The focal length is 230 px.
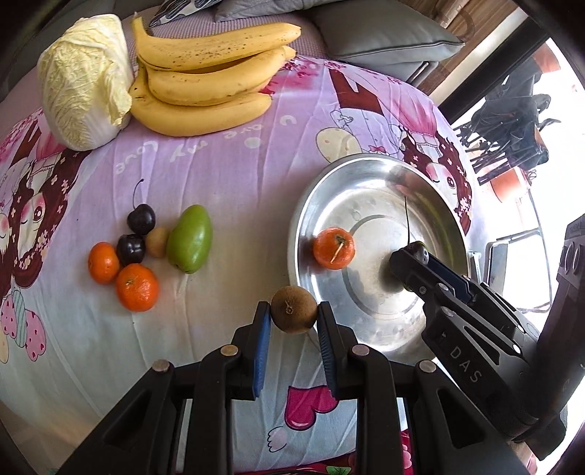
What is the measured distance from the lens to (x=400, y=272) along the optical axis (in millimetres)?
144

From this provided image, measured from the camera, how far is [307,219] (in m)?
0.195

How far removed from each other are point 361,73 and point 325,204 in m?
0.320

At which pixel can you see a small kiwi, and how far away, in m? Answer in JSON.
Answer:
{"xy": [157, 242], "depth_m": 0.165}

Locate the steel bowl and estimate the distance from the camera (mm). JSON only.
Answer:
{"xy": [329, 190], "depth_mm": 209}

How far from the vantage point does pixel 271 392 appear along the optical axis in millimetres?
169

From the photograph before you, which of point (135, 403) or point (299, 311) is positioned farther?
point (299, 311)

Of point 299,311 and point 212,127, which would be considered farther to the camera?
point 212,127

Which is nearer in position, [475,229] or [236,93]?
[236,93]

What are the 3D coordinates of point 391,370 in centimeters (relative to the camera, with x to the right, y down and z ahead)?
(3.7, 4.3, 6.8)

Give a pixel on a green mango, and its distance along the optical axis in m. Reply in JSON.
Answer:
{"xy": [191, 238], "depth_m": 0.162}

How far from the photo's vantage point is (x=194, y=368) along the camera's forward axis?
0.069 meters

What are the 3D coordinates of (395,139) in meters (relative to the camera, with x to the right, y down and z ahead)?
(0.152, -0.164, 0.274)

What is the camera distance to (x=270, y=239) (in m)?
0.203

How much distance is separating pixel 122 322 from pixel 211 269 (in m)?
0.104

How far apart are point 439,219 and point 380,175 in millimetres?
102

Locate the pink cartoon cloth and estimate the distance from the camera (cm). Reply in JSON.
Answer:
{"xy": [227, 157], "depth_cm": 21.0}

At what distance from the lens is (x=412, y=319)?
0.726ft

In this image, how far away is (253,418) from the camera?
160 millimetres

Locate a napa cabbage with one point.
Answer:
[82,82]

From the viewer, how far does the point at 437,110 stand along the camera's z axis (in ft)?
1.155

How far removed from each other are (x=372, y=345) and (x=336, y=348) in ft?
0.504

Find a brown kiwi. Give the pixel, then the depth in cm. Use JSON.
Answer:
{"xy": [293, 309], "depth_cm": 11.2}
